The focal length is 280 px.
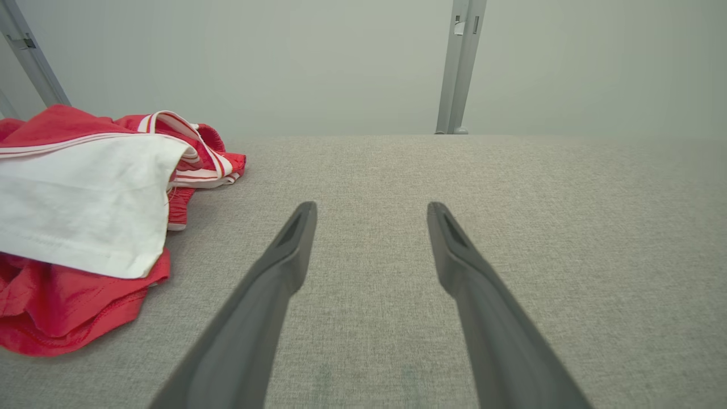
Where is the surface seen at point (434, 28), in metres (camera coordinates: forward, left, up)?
(0.548, -0.141, 0.338)

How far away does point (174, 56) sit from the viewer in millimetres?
548

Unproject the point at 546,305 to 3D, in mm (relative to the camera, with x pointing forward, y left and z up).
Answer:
(186, -125, -74)

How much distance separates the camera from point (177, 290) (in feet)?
0.652

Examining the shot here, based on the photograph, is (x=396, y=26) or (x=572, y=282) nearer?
(x=572, y=282)

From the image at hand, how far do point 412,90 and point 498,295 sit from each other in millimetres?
627

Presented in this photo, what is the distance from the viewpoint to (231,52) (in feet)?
1.805

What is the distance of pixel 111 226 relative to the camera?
0.191m

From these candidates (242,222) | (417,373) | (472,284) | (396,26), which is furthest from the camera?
(396,26)

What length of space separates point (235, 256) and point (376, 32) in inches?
20.10

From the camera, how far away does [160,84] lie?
583 mm

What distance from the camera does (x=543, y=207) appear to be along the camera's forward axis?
0.861 ft

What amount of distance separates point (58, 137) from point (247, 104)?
45.2 centimetres

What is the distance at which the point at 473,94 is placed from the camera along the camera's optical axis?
0.650 meters

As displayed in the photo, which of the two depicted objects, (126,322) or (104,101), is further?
(104,101)

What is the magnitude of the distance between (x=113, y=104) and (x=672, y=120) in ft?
4.560

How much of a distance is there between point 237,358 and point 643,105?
984 millimetres

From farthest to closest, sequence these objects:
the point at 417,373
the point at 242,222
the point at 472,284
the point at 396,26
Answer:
the point at 396,26 → the point at 242,222 → the point at 417,373 → the point at 472,284

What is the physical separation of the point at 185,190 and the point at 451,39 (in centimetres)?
56.3

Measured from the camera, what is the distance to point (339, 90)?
24.33 inches

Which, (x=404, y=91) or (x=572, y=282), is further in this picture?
(x=404, y=91)

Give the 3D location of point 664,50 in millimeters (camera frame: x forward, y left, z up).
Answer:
(582, -680, 333)

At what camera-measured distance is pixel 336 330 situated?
17.7 cm
